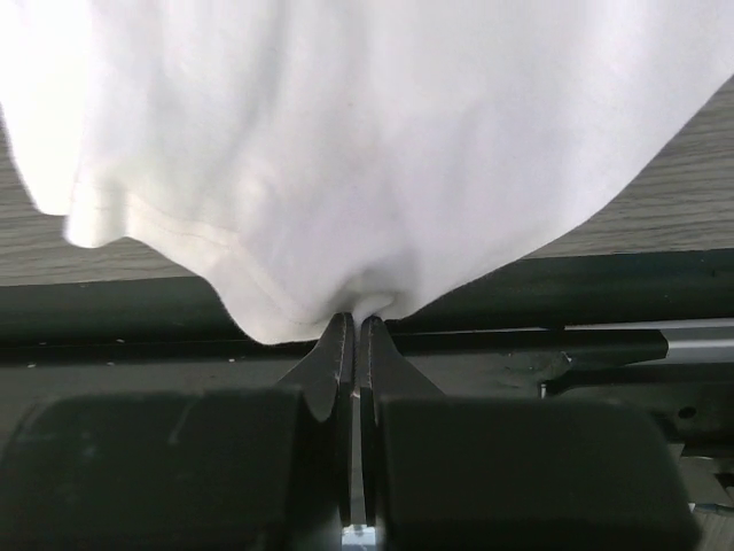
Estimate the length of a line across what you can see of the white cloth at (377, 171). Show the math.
Actual span: about 18.7 cm
Endpoints: (20, 171), (638, 171)
Apparent span = 638 - 20 = 618 px
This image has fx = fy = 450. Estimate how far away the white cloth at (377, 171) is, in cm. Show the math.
Depth = focal length * actual span / apparent span = 450 * 18.7 / 618 = 13.6 cm
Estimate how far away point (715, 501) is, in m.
0.19
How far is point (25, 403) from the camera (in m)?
0.20
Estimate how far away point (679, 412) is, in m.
0.17
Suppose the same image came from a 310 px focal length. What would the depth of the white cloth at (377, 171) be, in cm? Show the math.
Depth = focal length * actual span / apparent span = 310 * 18.7 / 618 = 9.4 cm
